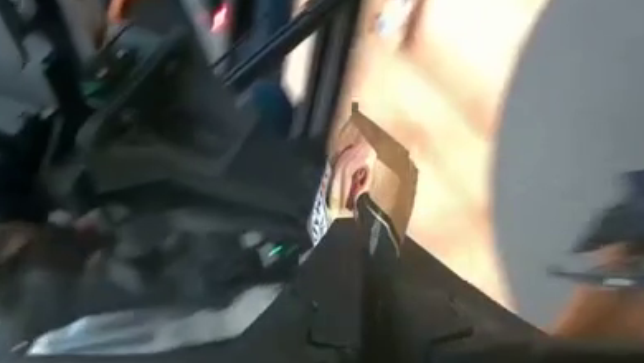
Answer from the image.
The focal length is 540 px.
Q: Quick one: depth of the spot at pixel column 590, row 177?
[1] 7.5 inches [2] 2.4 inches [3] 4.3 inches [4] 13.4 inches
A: [4]
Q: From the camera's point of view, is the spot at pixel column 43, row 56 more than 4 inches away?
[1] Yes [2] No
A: [1]
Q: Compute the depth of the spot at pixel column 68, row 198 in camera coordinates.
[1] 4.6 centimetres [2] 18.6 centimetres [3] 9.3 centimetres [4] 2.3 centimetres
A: [2]
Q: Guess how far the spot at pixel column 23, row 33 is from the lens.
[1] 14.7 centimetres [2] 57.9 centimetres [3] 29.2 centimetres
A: [1]
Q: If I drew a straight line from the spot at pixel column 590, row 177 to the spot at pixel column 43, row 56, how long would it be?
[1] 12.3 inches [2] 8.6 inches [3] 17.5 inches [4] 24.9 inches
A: [1]
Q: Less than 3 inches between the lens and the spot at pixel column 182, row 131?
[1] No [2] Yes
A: [1]
